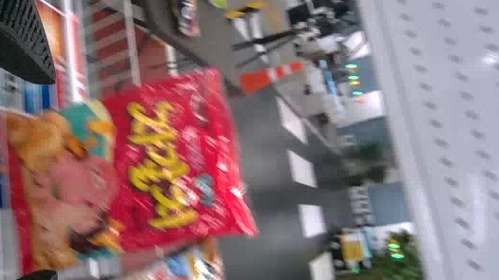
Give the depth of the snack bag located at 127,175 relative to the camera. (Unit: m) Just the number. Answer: 0.354
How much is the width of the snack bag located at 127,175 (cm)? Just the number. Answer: 15.7
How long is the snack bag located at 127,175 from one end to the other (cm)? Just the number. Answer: 23.1
